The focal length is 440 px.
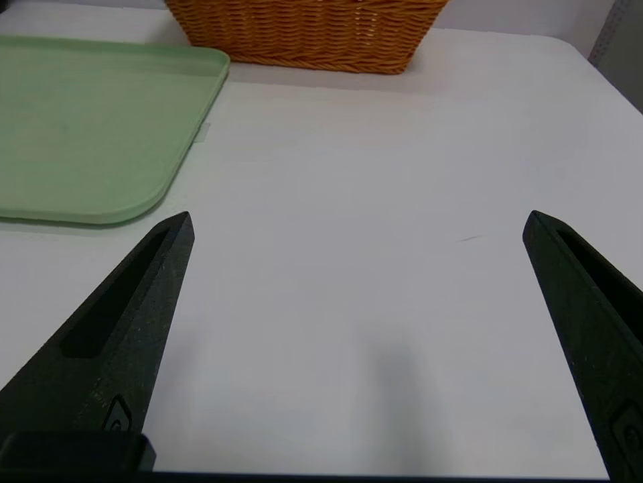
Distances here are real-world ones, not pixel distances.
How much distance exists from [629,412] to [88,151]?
13.66 inches

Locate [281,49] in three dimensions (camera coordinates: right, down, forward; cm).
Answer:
(-4.1, -19.5, 44.1)

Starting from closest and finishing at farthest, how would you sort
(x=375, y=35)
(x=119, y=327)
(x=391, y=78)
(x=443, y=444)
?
(x=119, y=327) → (x=443, y=444) → (x=375, y=35) → (x=391, y=78)

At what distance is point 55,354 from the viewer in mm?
72

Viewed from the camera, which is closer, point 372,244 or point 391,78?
point 372,244

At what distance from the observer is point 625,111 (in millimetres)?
420

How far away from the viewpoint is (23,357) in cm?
20.0

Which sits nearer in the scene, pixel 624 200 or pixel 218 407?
pixel 218 407

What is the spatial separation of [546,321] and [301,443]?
0.14m

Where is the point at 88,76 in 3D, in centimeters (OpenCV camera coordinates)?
(-22.1, -15.6, 41.0)

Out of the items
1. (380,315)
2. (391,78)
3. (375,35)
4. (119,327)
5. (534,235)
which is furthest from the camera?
(391,78)

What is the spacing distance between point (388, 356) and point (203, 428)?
90 mm

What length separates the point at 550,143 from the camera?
36.7cm

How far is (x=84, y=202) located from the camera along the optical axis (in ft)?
0.92

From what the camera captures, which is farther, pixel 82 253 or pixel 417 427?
pixel 82 253

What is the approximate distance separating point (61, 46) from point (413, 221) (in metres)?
0.42

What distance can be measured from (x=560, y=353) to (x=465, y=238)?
87 mm

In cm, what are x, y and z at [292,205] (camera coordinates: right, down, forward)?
(-1.9, -2.4, 29.1)

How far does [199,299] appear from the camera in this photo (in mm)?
230

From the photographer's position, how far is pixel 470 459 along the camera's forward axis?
6.94 inches

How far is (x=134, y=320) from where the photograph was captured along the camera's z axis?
81 mm

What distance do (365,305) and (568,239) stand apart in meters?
0.14

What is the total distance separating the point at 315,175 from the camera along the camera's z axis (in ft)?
1.04
